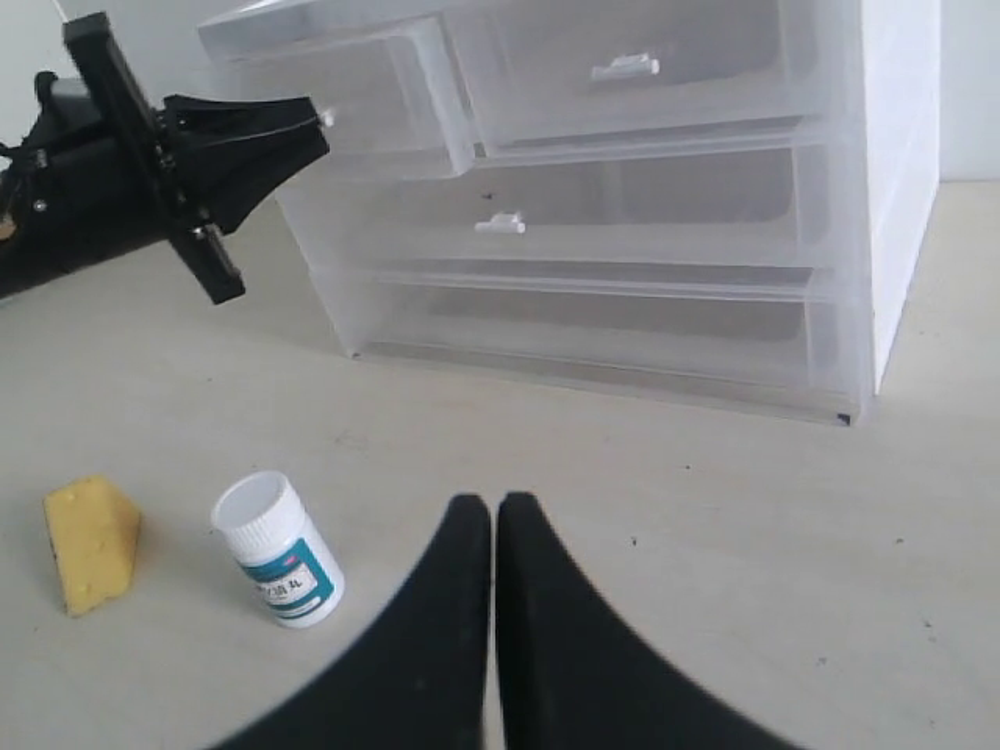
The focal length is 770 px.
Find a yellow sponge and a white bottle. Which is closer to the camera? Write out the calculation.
Yellow sponge: pixel (92, 541), depth ~ 43.3 cm
White bottle: pixel (278, 550), depth ~ 34.2 cm
Comparison: 34.2 < 43.3
Closer: white bottle
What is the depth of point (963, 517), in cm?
31.1
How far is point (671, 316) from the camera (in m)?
0.409
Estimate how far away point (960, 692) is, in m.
0.257
